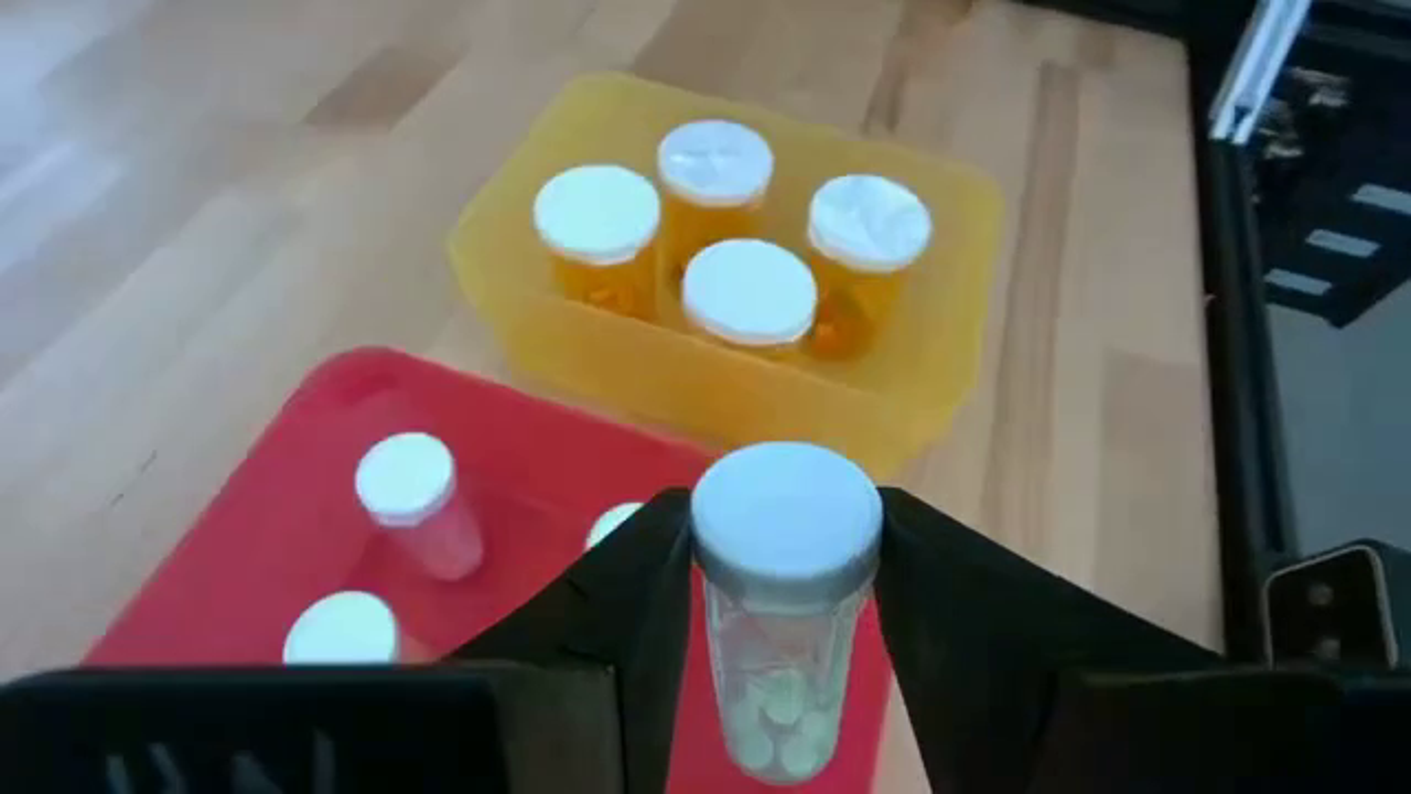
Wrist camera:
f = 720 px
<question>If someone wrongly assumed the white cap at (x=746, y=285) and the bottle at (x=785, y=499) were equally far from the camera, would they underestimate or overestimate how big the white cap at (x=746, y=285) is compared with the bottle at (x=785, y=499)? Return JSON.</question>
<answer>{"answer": "underestimate"}</answer>
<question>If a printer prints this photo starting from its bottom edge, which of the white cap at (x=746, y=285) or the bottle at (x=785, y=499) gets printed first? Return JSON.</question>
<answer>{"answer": "the bottle"}</answer>
